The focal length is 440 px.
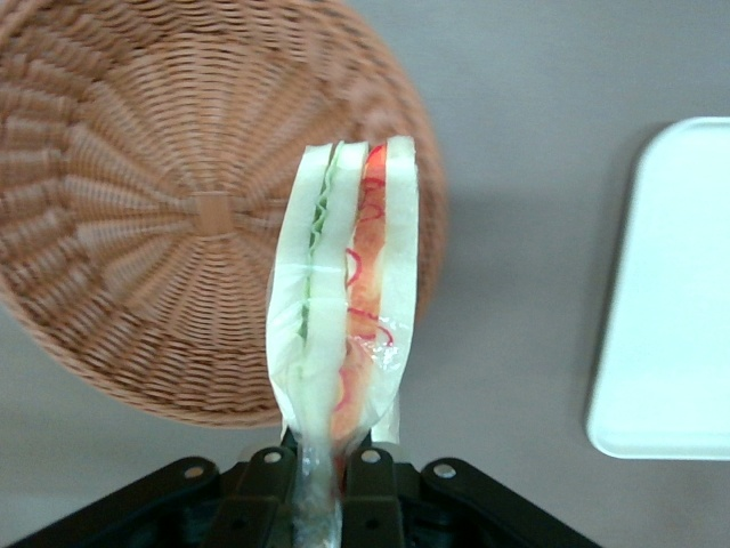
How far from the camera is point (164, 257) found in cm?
31.4

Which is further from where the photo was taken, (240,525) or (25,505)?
(25,505)

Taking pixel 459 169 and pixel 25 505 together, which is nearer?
pixel 459 169

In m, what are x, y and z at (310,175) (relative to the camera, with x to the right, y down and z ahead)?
(-0.020, -0.036, 0.153)

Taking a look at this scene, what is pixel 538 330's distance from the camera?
0.34m

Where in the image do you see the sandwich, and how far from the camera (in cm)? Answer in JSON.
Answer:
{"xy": [342, 291], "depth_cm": 13.0}

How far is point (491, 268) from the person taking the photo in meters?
0.33

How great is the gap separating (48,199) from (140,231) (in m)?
0.06

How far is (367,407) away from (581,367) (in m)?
0.29

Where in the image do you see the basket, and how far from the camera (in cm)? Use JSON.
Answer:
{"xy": [171, 206], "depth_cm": 30.1}

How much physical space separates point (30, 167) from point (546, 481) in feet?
1.52

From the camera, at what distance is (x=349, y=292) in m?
0.13

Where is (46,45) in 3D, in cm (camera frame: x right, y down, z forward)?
(-17.9, -13.1, 24.6)

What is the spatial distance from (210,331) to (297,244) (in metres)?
0.23

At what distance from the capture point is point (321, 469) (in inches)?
4.67

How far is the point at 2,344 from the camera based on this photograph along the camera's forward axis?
35.8 centimetres

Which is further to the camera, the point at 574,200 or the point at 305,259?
the point at 574,200

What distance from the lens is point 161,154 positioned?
11.39 inches

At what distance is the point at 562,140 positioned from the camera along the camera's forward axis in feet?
0.97
